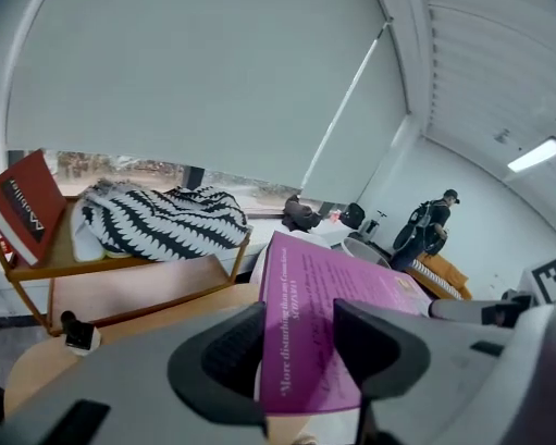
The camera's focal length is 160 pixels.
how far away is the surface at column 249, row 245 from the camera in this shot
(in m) 1.0
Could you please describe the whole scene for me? A purple item with printed text is between the dark fingers of a gripper in a bright indoor room. To the left is a low wooden shelf unit with a red item and a black-and-white patterned cloth on it, in front of windows with large blinds. A person wearing a dark cap is in the background on the right.
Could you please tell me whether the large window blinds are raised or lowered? Mostly lowered
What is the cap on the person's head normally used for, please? It is normally worn to cover the head and shade the eyes.
